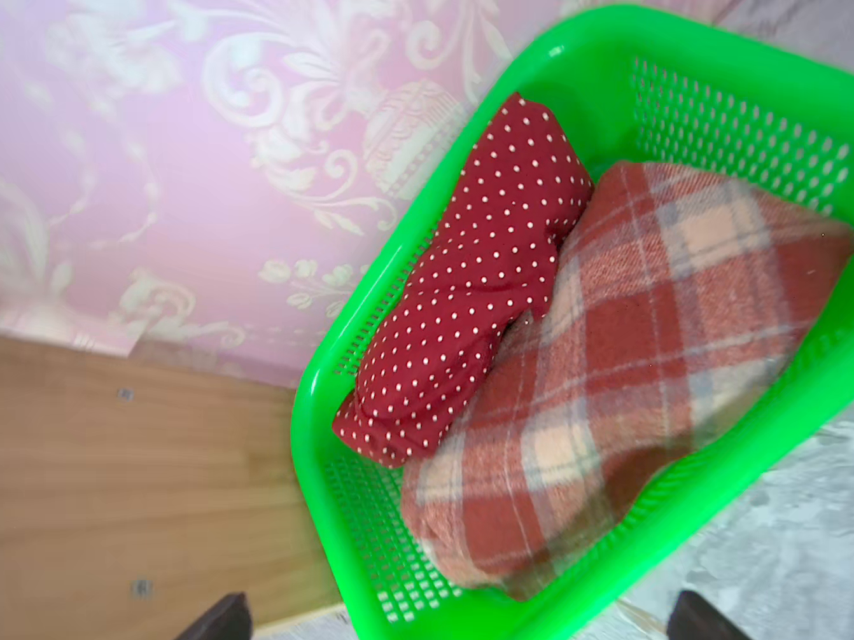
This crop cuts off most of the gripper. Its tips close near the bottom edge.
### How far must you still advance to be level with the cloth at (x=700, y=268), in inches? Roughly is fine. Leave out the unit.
6

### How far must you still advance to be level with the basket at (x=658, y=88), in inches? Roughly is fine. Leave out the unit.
9

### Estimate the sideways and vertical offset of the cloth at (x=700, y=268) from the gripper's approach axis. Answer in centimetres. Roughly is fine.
right 12, up 4

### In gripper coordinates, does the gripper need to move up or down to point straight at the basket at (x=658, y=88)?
up

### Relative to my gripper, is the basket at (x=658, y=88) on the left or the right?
right

